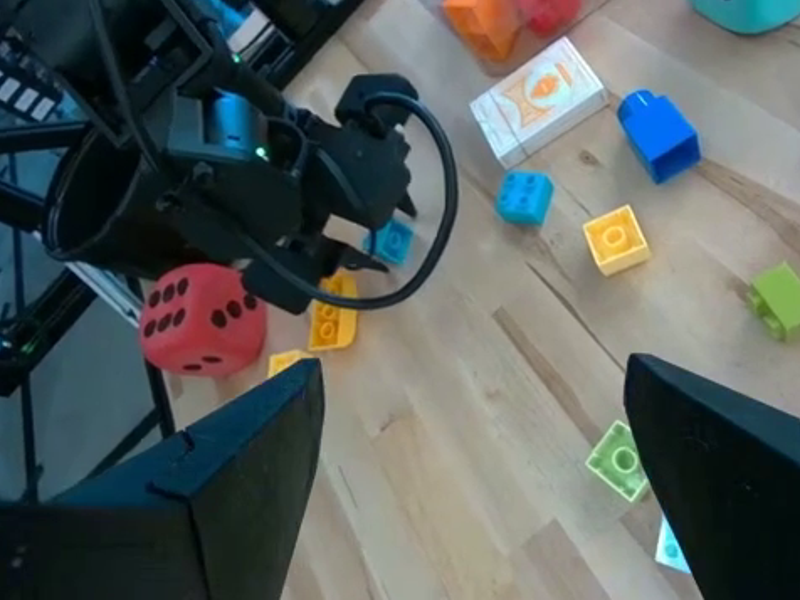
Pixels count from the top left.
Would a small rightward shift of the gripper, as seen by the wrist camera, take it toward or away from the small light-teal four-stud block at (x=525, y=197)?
toward
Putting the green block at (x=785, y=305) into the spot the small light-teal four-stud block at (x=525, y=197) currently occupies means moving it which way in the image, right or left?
left
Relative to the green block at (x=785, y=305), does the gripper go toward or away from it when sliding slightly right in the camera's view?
toward
